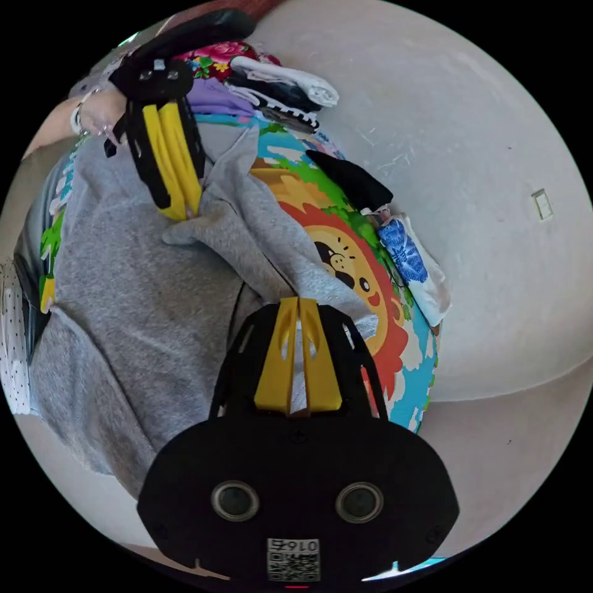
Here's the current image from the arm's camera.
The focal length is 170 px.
depth order pixel (149, 308) vs pixel (440, 310) - farther	pixel (440, 310)
pixel (320, 246) observed depth	0.311 m
additional distance pixel (159, 307) beyond pixel (335, 386)	0.074 m
distance pixel (414, 393) to pixel (438, 188)	0.766 m
pixel (438, 188) or pixel (414, 393) farther away	pixel (438, 188)
